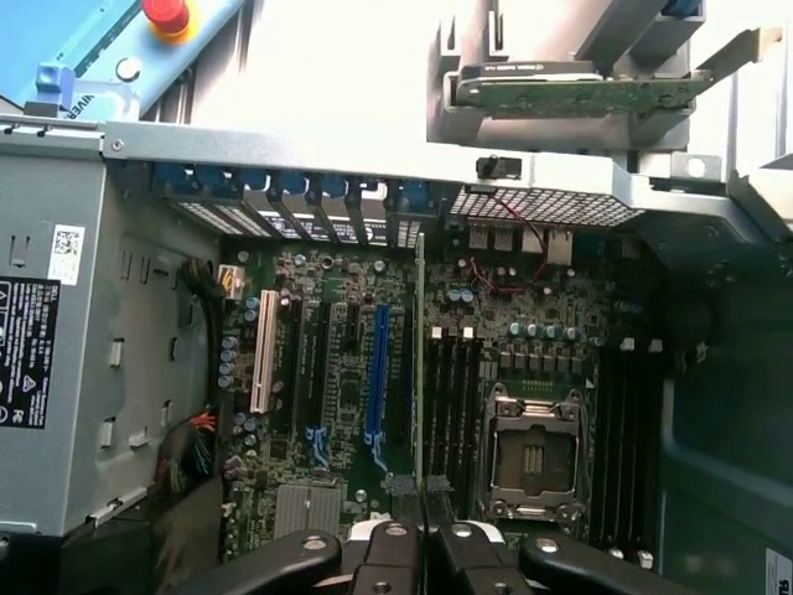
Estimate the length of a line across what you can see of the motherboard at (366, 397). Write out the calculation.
Actual size ≈ 26.8 cm
Edges: (225, 401), (596, 393)
Size in the image = √((596 - 225)² + (401 - 393)²) = 371 px
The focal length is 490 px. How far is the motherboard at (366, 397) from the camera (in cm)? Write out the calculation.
Distance = focal length · actual size / size in the image = 490 · 26.8 / 371 = 35.4 cm
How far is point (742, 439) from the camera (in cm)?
27.6
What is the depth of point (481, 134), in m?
0.382
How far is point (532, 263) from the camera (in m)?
0.359
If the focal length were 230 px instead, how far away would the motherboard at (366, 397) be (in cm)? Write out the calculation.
Distance = focal length · actual size / size in the image = 230 · 26.8 / 371 = 16.6 cm
